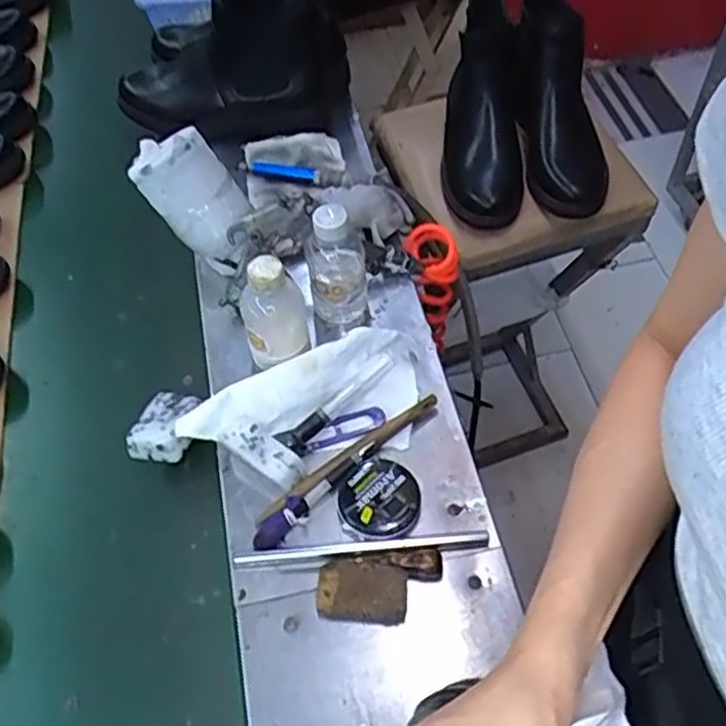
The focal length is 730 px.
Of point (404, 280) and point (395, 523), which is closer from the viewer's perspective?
point (395, 523)

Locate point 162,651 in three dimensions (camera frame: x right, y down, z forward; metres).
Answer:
(-0.171, 0.246, 0.621)

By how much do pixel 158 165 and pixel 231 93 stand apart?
232 millimetres

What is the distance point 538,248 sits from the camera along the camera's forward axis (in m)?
0.912

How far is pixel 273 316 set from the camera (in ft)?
2.188

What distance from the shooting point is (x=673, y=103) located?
2336mm

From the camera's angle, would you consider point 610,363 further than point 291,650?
Yes

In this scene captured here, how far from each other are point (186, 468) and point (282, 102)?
46.9 cm

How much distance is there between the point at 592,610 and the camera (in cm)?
36.2

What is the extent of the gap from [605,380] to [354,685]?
4.374ft

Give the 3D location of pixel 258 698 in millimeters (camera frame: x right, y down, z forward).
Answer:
(-81, 261, 565)

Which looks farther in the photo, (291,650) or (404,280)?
(404,280)

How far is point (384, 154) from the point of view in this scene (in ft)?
3.207

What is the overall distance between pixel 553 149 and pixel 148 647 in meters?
0.699

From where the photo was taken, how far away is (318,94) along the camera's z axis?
3.024 feet

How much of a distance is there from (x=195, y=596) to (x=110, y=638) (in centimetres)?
7.8

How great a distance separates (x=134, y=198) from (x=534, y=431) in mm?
1007

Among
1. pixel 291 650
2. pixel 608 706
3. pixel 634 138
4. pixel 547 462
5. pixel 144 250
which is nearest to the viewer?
pixel 608 706

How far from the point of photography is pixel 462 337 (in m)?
1.543

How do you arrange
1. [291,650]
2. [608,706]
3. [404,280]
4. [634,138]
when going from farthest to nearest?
1. [634,138]
2. [404,280]
3. [291,650]
4. [608,706]

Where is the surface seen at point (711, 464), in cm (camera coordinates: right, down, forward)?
(12.3, 3.6, 25.7)

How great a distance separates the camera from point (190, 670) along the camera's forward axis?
23.91 inches

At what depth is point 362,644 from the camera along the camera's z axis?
586 mm
